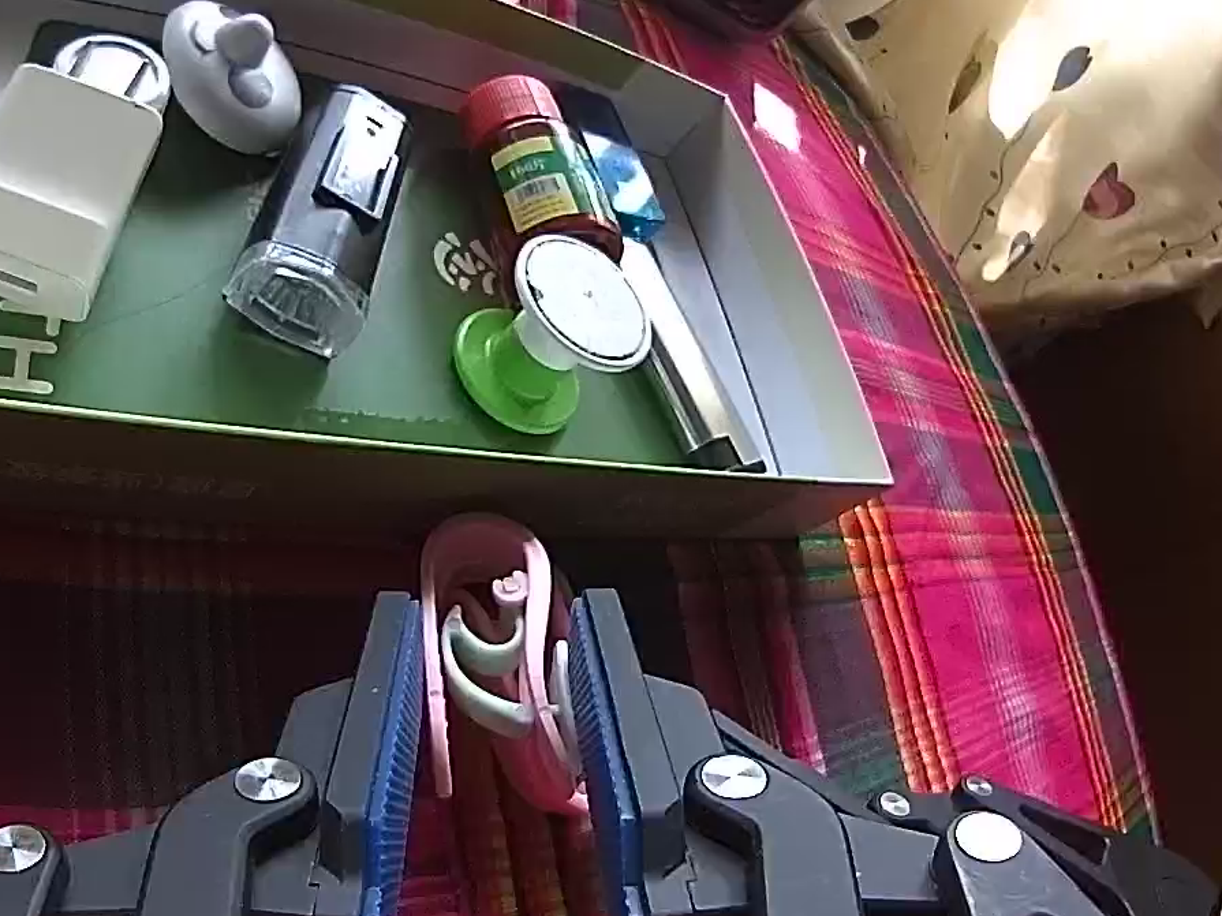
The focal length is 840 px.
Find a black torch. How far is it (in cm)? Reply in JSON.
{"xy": [321, 224], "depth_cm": 16.3}
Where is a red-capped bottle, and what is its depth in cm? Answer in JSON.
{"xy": [540, 163], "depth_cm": 20.0}
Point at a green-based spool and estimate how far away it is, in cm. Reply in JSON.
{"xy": [546, 326], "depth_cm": 16.6}
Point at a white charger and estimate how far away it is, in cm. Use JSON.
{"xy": [48, 190], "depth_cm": 13.1}
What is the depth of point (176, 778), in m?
0.119
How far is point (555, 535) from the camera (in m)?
0.179
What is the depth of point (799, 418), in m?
0.233
